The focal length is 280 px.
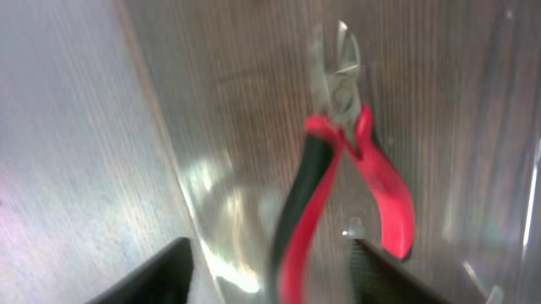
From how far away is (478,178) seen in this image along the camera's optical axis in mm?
128

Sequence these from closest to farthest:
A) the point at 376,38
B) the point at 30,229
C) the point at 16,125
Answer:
1. the point at 376,38
2. the point at 16,125
3. the point at 30,229

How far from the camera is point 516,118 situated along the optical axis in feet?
0.387

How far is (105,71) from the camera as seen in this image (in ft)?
0.400

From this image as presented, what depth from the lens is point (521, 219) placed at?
133 mm

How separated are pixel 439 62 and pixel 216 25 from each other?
9.3 cm

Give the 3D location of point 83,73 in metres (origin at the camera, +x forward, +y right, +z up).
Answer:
(0.123, -0.084, 0.035)

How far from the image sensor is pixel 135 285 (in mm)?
62

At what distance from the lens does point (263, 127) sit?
4.97 inches

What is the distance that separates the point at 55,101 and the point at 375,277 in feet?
0.495

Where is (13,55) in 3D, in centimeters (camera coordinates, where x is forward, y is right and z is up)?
(12.2, -11.4, 4.3)

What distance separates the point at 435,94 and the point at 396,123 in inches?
0.77

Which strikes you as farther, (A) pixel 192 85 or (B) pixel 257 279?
(B) pixel 257 279

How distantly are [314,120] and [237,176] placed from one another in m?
0.046

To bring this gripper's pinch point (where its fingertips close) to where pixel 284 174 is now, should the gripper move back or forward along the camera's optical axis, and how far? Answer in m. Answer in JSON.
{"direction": "forward", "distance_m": 0.038}

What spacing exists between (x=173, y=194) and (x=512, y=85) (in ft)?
0.528

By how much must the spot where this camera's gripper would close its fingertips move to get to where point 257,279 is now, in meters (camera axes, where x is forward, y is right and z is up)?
(0.060, -0.006, -0.038)

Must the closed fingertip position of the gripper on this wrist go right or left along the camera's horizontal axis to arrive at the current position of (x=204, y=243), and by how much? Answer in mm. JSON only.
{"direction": "left", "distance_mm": 34}

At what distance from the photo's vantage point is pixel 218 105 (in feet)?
0.407

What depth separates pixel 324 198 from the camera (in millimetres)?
133

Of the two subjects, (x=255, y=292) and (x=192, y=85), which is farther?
(x=255, y=292)

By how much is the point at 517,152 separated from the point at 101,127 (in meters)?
0.194

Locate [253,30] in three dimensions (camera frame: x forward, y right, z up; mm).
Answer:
(113, -6, 50)

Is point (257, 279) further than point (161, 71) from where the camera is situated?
Yes

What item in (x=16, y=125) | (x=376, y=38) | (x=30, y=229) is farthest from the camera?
(x=30, y=229)

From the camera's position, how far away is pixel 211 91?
12.2cm

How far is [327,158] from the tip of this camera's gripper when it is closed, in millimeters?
52
